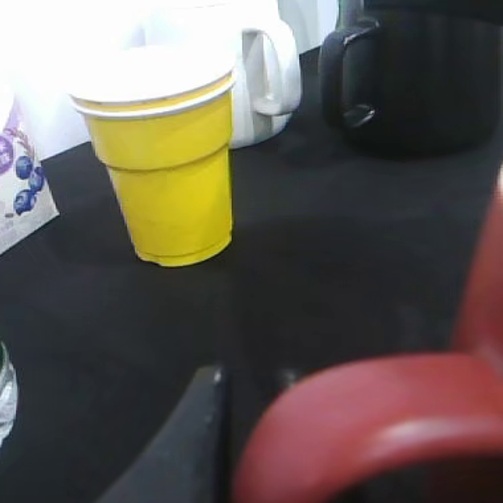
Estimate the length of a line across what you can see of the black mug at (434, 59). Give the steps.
Actual size ≈ 9.8 cm
Opposite edges: (320, 59), (499, 59)
Apparent size = 499 − 320 = 179 px
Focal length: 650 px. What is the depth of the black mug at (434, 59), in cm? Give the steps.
Distance = focal length × actual size / apparent size = 650 × 9.8 / 179 = 35.6 cm
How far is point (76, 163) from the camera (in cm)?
41.2
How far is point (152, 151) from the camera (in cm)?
25.9
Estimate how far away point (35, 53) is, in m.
0.404
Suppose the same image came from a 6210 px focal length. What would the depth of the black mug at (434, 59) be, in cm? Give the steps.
Distance = focal length × actual size / apparent size = 6210 × 9.8 / 179 = 340.0 cm
